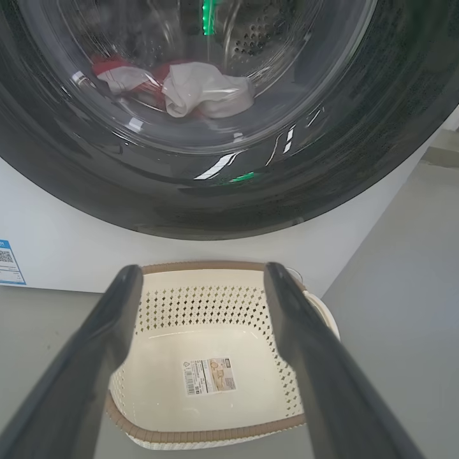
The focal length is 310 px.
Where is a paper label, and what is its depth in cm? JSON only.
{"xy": [206, 373], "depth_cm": 50.9}
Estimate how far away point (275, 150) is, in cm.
35.0
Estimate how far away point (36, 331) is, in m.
0.512
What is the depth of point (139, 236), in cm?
45.6
